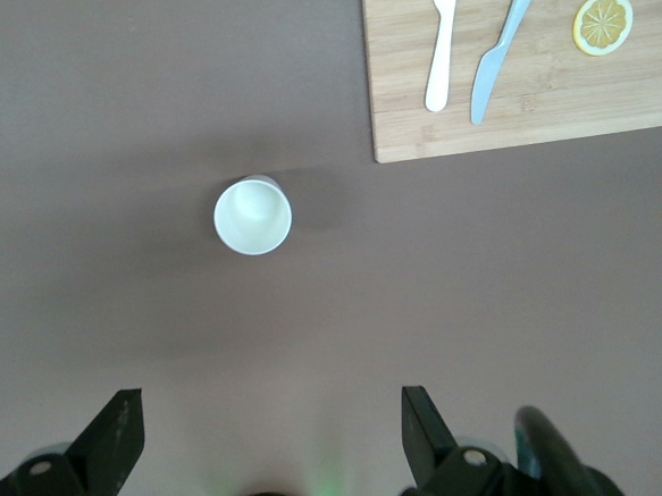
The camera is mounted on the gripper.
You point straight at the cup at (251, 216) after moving 4 centimetres to the left and 4 centimetres up.
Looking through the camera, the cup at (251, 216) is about 50 centimetres away.
